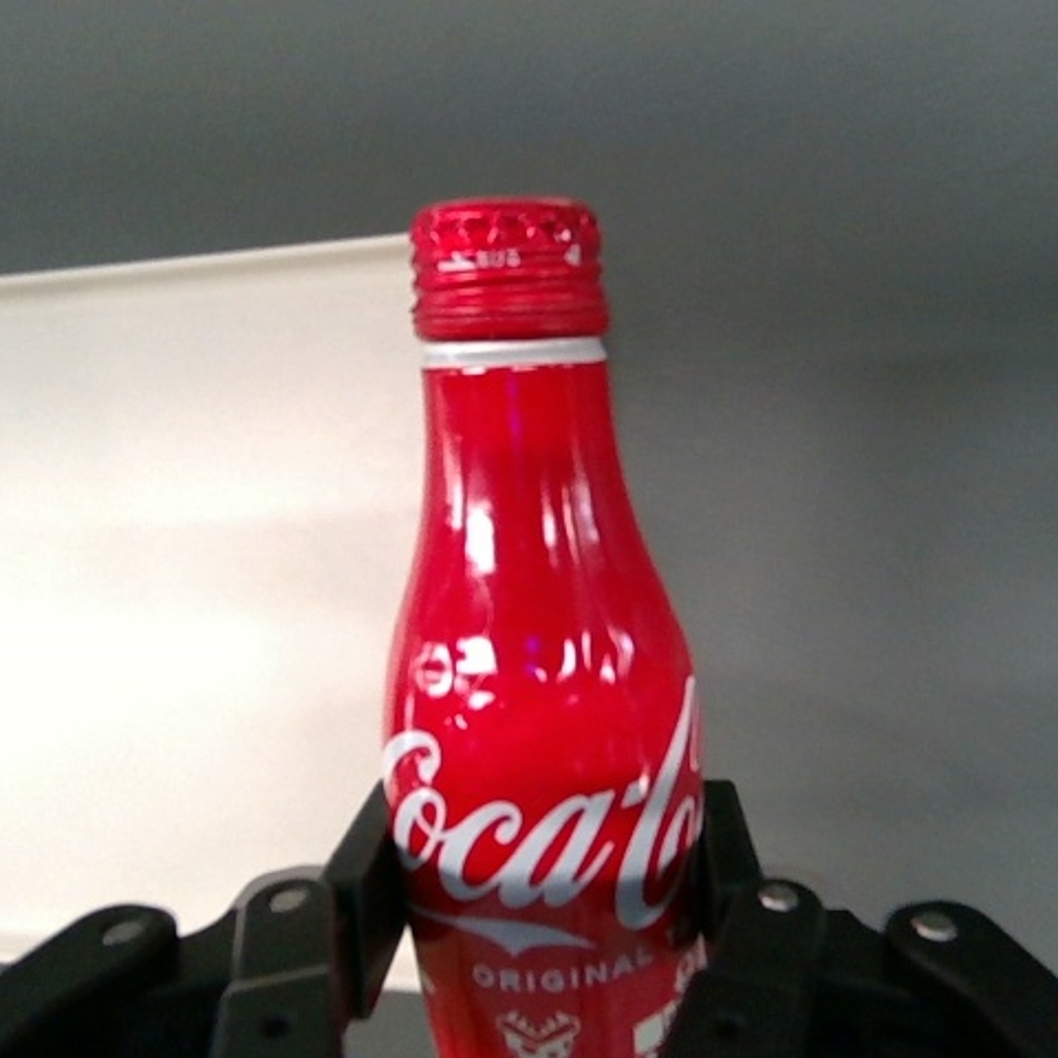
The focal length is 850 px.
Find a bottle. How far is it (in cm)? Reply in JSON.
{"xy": [541, 728], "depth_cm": 11.4}
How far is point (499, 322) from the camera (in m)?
0.11
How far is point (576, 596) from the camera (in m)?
0.12
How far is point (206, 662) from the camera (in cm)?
31.8
